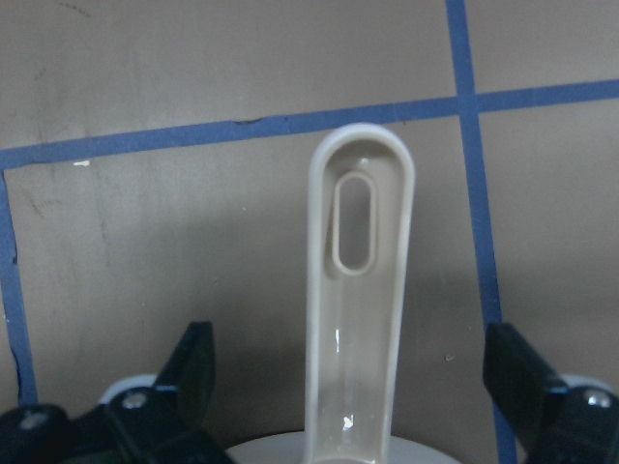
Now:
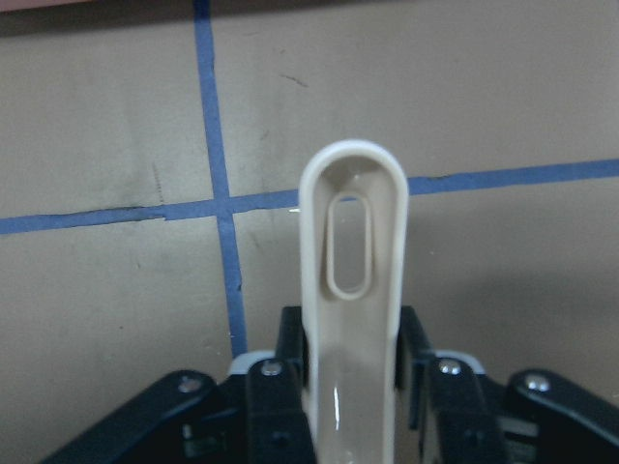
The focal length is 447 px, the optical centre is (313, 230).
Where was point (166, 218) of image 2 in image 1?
out of view
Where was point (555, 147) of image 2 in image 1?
[374, 85]
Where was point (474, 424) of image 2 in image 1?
on the gripper
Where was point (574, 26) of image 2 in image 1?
out of view
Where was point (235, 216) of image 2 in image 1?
[6, 172]
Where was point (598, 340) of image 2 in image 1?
[428, 299]
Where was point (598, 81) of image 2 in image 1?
[417, 13]
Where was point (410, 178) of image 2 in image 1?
[217, 123]
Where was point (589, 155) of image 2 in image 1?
[411, 93]
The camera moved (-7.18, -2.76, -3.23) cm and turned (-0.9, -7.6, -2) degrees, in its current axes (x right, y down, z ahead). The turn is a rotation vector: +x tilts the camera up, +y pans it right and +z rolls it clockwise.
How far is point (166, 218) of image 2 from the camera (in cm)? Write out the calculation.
Same point in image 1: out of view, so can't triangulate
Depth by eye: about 27.0 cm
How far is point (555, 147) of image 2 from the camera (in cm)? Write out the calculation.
Same point in image 1: (374, 85)
Lens distortion: small
Corrected for the turn = (374, 85) rotated by (0.9, 7.6, 2) degrees = (442, 76)
Parallax in x = 442 - 555 = -113 px
Pixels from centre = 442 - 313 = 129 px
Depth = (focal length * move right - pixels from centre * move ahead) / parallax = (447 * (-7.18) - 129 * (-3.23)) / (-113) = (-3209.46 - (-416.67)) / (-113) = -2792.79 / (-113) = 24.7 cm
